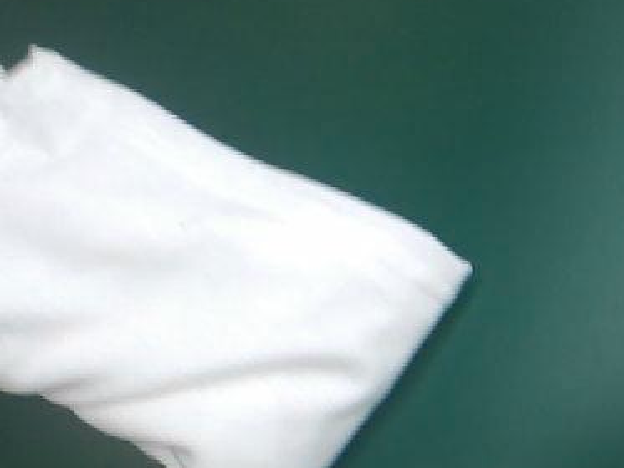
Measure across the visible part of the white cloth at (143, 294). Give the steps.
Actual span: about 12.5 cm
Edges: (85, 418), (217, 142)
Span in pixels = sqrt((217 - 85)^2 + (418 - 142)^2) = 306 px
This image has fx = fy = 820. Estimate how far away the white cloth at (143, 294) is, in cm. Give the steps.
Depth = focal length * actual span / span in pixels = 820 * 12.5 / 306 = 33.5 cm
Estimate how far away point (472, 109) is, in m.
0.334
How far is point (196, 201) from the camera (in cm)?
33.2
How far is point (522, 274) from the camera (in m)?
0.319
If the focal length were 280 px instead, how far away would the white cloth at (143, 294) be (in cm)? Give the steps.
Depth = focal length * actual span / span in pixels = 280 * 12.5 / 306 = 11.4 cm
